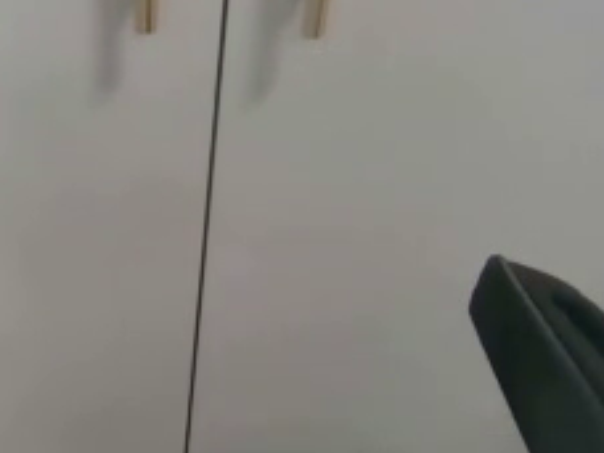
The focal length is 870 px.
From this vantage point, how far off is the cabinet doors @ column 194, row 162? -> 0.45m from the camera.
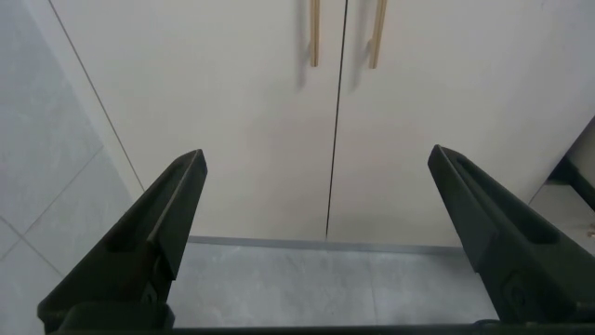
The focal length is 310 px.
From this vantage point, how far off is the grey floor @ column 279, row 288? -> 0.69m from the camera.
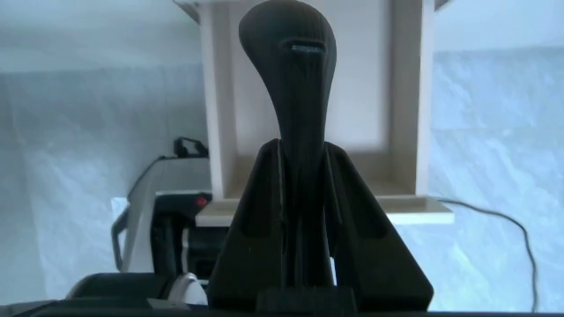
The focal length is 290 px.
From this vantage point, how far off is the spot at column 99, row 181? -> 1.00m from the camera.
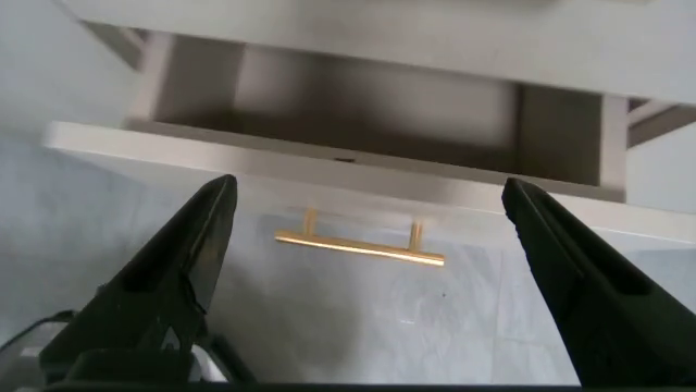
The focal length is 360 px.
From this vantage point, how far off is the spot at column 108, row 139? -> 0.26m from the camera.
